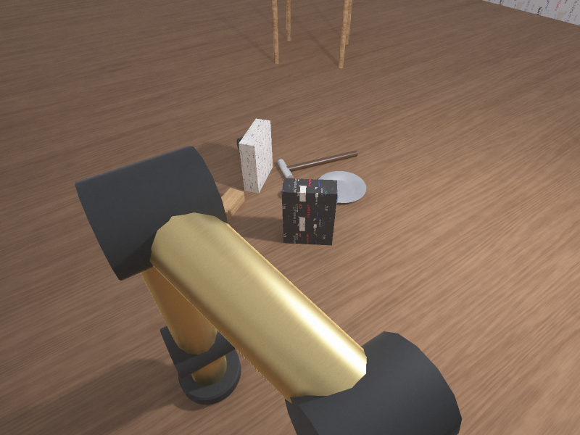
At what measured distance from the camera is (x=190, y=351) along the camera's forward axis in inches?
26.88

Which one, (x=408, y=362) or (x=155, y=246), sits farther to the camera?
(x=155, y=246)

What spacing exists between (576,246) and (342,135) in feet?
3.04

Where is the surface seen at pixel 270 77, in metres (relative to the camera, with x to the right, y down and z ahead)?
(-0.111, -0.778, 2.041)

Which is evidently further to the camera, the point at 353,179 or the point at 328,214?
the point at 353,179

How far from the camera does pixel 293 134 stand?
5.317 ft

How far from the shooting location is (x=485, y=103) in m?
1.81

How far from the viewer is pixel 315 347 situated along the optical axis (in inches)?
12.60

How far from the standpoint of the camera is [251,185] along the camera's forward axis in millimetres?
1324

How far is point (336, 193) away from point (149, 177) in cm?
70.9

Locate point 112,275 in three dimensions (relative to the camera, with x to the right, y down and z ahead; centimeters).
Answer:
(-52.1, 17.2, 108.2)

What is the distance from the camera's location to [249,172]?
1.28 m

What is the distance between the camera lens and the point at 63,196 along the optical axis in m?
1.34

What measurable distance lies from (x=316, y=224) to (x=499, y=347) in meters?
0.57

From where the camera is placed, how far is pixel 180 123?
5.562 ft

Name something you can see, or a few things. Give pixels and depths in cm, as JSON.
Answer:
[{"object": "box", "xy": [256, 155], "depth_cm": 123.1}, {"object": "hammer", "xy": [313, 163], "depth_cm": 143.3}, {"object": "plate", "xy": [346, 185], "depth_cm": 135.9}]

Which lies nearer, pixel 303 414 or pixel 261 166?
pixel 303 414

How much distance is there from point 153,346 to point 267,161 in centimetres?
74.3
